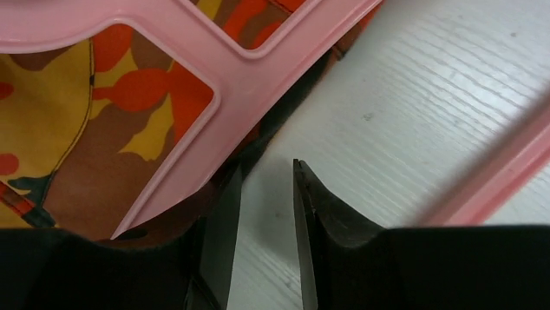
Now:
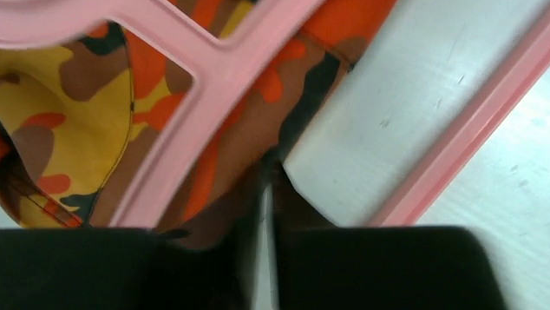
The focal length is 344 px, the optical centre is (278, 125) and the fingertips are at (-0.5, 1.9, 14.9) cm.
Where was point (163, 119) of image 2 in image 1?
[130, 97]
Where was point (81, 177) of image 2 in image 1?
[31, 158]
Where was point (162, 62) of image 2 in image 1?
[129, 34]
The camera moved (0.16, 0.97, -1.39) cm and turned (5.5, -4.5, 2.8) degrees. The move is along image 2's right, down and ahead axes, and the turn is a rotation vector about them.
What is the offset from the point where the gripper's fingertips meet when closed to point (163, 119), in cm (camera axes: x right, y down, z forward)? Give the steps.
Match in image 1: (130, 97)
Lens distortion: small
Corrected for the turn = (130, 97) rotated by (-5.5, 4.5, -2.8) degrees = (161, 137)
Shift in y = 137 - 119 = 18 px
Pixels from centre = 137 - 125 = 12 px
Depth = (focal length · move down - pixels from centre · move ahead) / shift = (344 · 0.97 - 12 · (-1.39)) / 18 = (333.68 - (-16.68)) / 18 = 350.36 / 18 = 19.5 cm
Right of the camera = (x - centre x) · depth / focal length = (163 - 278) · 19.5 / 344 = -6.5 cm
Down from the camera = (y - centre y) · depth / focal length = (119 - 125) · 19.5 / 344 = -0.3 cm
Offset = (right, down, depth) - fingertips = (-6.5, -0.3, 19.5) - (-0.5, 1.9, 14.9) = (-6.0, -2.2, 4.6) cm
Between the fingers? no
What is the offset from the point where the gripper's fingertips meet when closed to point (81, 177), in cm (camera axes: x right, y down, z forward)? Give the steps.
Match in image 1: (31, 158)
Lens distortion: small
Corrected for the turn = (31, 158) rotated by (-5.5, 4.5, -2.8) degrees = (69, 200)
Shift in y = 200 - 177 = 23 px
Pixels from centre = 200 - 125 = 75 px
Depth = (focal length · move down - pixels from centre · move ahead) / shift = (344 · 0.97 - 75 · (-1.39)) / 23 = (333.68 - (-104.25)) / 23 = 437.93 / 23 = 19.0 cm
Right of the camera = (x - centre x) · depth / focal length = (81 - 278) · 19.0 / 344 = -10.9 cm
Down from the camera = (y - centre y) · depth / focal length = (177 - 125) · 19.0 / 344 = 2.9 cm
Offset = (right, down, depth) - fingertips = (-10.9, 2.9, 19.0) - (-0.5, 1.9, 14.9) = (-10.4, 1.0, 4.1) cm
Between the fingers? no
